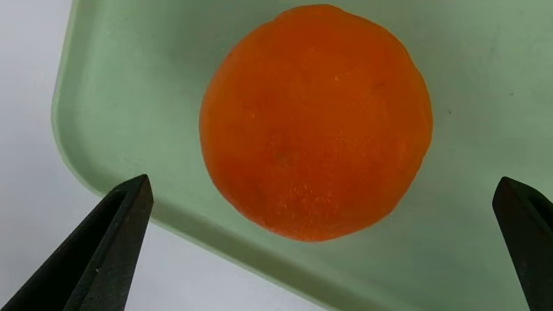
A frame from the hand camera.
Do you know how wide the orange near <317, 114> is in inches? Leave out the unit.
2.6
